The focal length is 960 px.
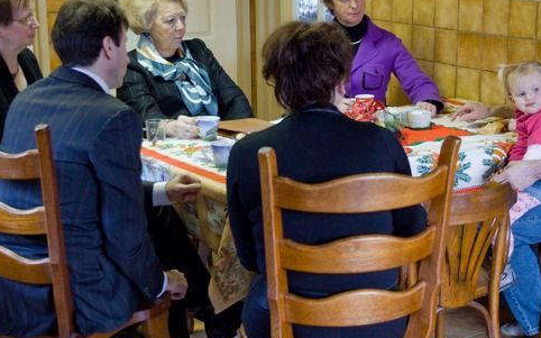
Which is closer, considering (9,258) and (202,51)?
(9,258)

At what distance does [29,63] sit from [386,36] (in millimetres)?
1491

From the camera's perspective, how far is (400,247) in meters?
2.05

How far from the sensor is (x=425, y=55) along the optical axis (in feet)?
14.1

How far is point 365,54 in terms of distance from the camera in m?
4.03

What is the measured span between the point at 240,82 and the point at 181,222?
8.69 feet

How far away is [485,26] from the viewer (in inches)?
156

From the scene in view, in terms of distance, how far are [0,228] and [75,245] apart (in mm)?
179

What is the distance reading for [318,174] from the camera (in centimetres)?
209

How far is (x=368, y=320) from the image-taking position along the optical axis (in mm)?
2082

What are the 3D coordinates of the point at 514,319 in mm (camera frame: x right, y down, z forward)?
(917, 565, 3591)

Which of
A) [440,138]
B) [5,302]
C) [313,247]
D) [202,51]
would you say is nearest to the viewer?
[313,247]

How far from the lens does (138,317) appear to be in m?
2.48

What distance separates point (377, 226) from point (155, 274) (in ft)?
2.17

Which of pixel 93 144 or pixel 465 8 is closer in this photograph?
pixel 93 144

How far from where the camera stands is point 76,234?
2342mm

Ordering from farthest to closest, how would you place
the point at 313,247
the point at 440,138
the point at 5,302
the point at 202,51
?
1. the point at 202,51
2. the point at 440,138
3. the point at 5,302
4. the point at 313,247

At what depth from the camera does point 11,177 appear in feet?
7.40

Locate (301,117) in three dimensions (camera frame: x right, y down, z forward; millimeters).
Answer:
(69, -116, 2151)

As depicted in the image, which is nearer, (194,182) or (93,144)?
(93,144)

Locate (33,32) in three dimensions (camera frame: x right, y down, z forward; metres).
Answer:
(-0.80, -0.46, 3.28)

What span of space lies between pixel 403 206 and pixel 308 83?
1.18 feet

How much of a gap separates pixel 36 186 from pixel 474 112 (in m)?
1.79
